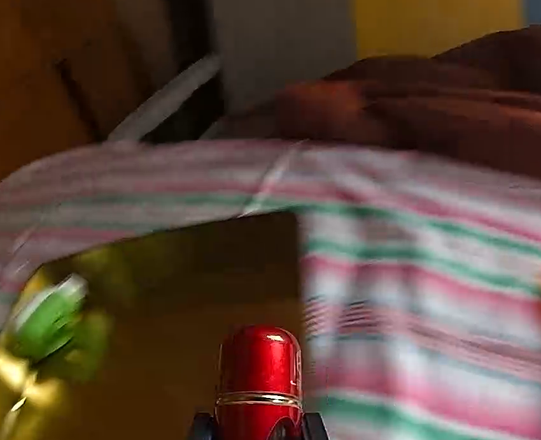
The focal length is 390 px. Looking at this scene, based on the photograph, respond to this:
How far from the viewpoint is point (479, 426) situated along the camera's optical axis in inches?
7.35

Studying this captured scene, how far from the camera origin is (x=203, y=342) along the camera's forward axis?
280 mm

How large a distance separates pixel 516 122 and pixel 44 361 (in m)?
0.522

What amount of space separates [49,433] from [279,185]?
32.3cm

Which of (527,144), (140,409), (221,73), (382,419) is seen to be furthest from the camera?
(221,73)

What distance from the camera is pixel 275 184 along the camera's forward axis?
0.414 metres

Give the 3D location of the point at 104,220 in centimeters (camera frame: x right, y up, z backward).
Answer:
(-20.8, 0.7, -46.5)

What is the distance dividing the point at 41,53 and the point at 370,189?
1.132 meters

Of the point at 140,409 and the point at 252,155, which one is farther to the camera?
the point at 252,155

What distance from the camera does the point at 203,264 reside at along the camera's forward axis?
33.2 centimetres

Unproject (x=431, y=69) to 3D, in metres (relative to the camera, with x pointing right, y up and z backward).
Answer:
(0.239, 0.241, -0.533)

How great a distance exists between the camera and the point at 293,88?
447mm

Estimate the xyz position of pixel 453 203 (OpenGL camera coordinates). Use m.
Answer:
(0.170, 0.023, -0.340)

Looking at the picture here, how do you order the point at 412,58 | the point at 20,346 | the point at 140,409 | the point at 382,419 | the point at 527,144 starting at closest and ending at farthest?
the point at 382,419, the point at 140,409, the point at 20,346, the point at 527,144, the point at 412,58

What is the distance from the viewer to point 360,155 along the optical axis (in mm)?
425

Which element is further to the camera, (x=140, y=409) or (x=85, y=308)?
(x=85, y=308)

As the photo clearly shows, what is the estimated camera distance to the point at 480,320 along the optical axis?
9.56 inches

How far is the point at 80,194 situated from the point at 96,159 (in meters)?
0.124

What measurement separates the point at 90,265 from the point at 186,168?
0.652 ft

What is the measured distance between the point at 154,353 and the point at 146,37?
1.382 meters

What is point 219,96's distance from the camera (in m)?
1.077

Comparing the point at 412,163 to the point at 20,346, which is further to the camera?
the point at 412,163

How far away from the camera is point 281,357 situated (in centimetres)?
10.3
